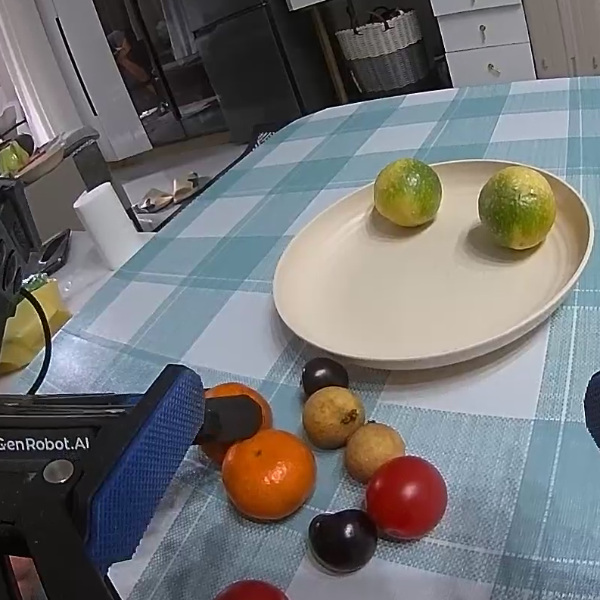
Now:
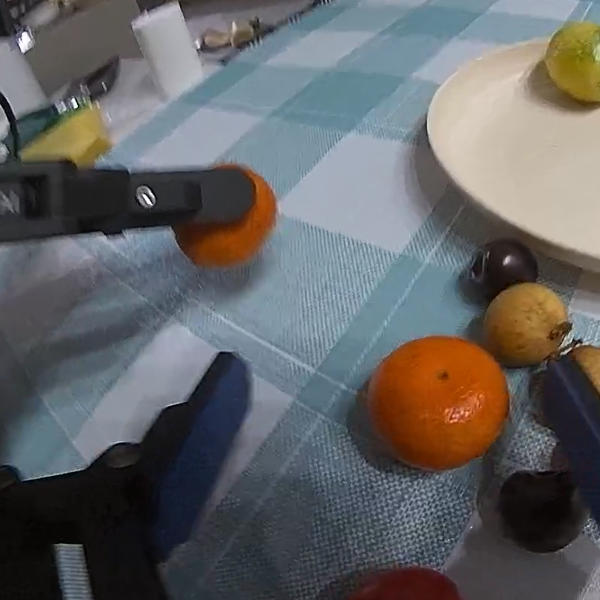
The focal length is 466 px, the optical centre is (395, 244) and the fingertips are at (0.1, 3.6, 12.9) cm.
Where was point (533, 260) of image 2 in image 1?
[342, 369]
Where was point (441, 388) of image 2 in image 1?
[257, 461]
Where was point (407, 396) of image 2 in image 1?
[238, 470]
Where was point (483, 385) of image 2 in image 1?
[288, 458]
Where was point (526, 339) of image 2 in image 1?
[323, 425]
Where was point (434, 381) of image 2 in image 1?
[253, 457]
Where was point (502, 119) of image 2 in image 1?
[342, 260]
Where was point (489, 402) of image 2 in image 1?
[293, 469]
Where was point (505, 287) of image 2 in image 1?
[313, 392]
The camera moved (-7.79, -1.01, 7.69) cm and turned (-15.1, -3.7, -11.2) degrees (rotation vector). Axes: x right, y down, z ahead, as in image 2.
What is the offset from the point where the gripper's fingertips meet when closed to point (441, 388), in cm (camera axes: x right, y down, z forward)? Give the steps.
Match in image 1: (257, 461)
Lens distortion: too large to triangulate
Depth by eye ≈ 13.8 cm
Right of the camera = (x − centre x) × depth ÷ focal length = (441 − 395) × 13.8 ÷ 466 = 1.4 cm
Down from the camera = (y − centre y) × depth ÷ focal length = (388 − 244) × 13.8 ÷ 466 = 4.3 cm
Offset = (right, down, depth) − fingertips = (1.4, 4.3, 13.8) − (0.1, 3.6, 12.9) = (1.3, 0.7, 0.9) cm
Would closing now pinch that exact spot? maybe
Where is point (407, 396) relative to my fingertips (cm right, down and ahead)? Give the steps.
Match in image 1: (238, 470)
Lens distortion: too large to triangulate
Depth by eye ≈ 13.9 cm
Right of the camera ≈ 0.4 cm
Down from the camera ≈ 4.7 cm
Offset = (right, down, depth) − fingertips = (0.4, 4.7, 13.9) − (0.1, 3.6, 12.9) = (0.3, 1.1, 1.0) cm
Would closing now pinch that exact spot? maybe
